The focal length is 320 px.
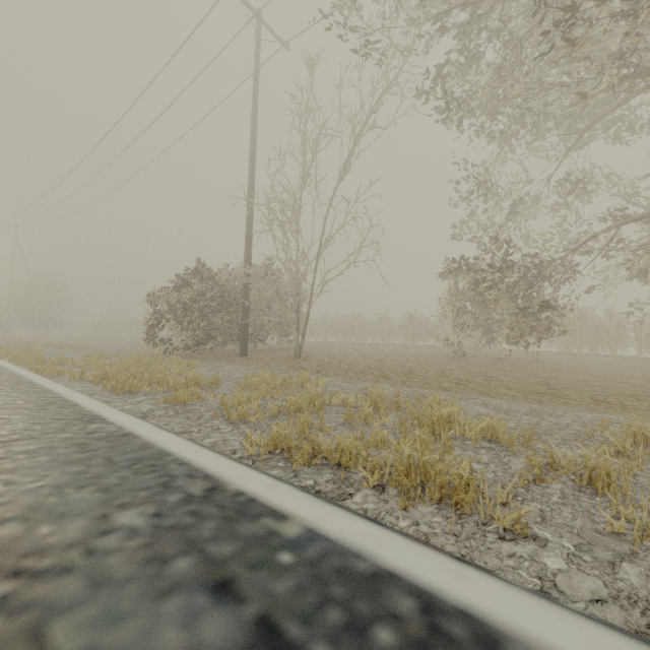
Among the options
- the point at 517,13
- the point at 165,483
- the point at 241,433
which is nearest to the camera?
the point at 165,483

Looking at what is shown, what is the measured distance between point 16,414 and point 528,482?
354cm

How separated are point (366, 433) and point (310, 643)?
1.98 m

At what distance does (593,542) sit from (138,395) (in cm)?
429

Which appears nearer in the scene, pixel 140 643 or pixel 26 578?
pixel 140 643

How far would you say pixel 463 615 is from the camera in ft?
2.60

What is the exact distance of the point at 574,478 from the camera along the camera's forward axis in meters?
1.86

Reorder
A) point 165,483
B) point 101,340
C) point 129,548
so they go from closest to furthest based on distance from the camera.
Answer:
point 129,548, point 165,483, point 101,340

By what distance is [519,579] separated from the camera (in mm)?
1063

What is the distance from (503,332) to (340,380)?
6.85 m

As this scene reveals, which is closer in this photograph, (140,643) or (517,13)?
(140,643)

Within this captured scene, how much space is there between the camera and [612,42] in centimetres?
437

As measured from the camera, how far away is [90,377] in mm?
4879

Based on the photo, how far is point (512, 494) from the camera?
1596mm

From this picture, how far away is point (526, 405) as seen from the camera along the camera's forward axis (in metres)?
3.65

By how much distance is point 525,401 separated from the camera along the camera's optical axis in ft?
14.8

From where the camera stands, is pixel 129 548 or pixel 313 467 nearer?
pixel 129 548

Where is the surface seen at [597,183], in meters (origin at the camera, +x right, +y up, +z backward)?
(6.50, 3.38, -7.74)

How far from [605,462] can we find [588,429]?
43.1 inches

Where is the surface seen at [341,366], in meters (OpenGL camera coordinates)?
(0.44, -1.08, -8.52)

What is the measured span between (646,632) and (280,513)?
110cm

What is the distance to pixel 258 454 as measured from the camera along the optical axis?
211 cm

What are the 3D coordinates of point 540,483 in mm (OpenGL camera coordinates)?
(1193, -879, -1797)
